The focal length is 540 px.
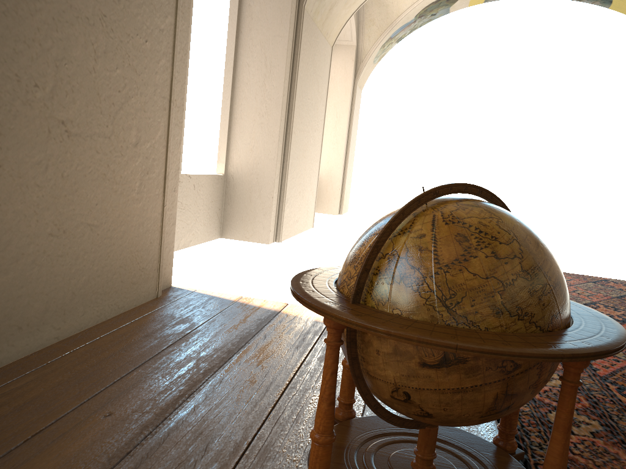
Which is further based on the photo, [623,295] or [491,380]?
[623,295]

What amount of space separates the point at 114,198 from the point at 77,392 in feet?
5.80

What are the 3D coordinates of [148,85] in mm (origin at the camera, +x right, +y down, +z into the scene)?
(-1422, -1384, 4696)

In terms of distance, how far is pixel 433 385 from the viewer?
182 cm

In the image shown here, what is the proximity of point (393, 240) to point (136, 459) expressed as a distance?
1.63m

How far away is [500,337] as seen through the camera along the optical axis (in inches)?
66.0

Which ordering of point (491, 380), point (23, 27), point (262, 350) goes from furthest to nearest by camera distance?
1. point (262, 350)
2. point (23, 27)
3. point (491, 380)

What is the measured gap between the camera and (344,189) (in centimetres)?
1756

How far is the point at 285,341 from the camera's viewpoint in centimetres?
446

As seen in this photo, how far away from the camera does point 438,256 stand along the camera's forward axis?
5.96 feet

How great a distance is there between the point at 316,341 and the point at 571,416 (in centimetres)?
295

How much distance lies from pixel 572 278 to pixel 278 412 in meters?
7.75

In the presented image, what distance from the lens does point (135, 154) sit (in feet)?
15.2

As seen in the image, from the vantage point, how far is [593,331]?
1878 mm

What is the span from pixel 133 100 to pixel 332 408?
11.5 ft

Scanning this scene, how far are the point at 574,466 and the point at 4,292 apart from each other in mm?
3433

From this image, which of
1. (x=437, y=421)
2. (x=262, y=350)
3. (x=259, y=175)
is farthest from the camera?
(x=259, y=175)

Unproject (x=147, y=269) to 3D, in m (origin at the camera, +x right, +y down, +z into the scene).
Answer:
(-1.56, 0.23, 5.11)

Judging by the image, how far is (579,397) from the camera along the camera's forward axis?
386cm

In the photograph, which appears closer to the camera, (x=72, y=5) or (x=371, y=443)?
(x=371, y=443)

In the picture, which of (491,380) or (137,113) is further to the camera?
(137,113)

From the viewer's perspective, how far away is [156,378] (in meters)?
3.46

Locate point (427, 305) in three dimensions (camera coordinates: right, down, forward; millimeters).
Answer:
(376, 198, 1779)
